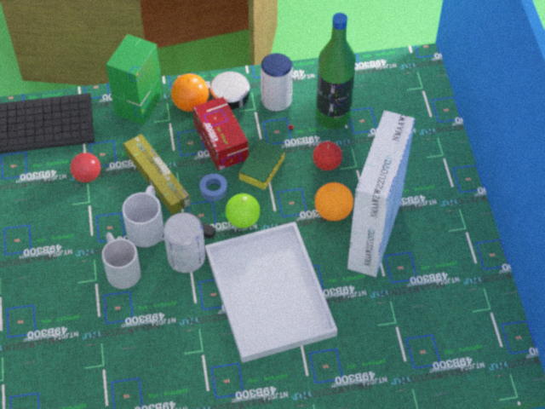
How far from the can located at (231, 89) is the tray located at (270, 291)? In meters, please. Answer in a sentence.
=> The direct distance between the tray located at (270, 291) and the can located at (231, 89) works out to 0.49m.
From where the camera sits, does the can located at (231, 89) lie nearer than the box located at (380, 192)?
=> no
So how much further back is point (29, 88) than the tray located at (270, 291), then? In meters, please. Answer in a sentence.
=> Relative to the camera, point (29, 88) is deeper than the tray located at (270, 291) by 1.28m.
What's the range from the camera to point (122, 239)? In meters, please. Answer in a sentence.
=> The distance between the lens and point (122, 239) is 2.17m.
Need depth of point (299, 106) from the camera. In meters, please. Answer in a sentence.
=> The estimated depth of point (299, 106) from the camera is 2.45m.
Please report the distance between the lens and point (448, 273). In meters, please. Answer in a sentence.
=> The scene depth at point (448, 273) is 2.22m.
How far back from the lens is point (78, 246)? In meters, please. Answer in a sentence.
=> From the lens, point (78, 246) is about 2.25m away.
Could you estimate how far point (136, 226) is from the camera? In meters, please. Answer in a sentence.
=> Measured from the camera, point (136, 226) is 2.19m away.
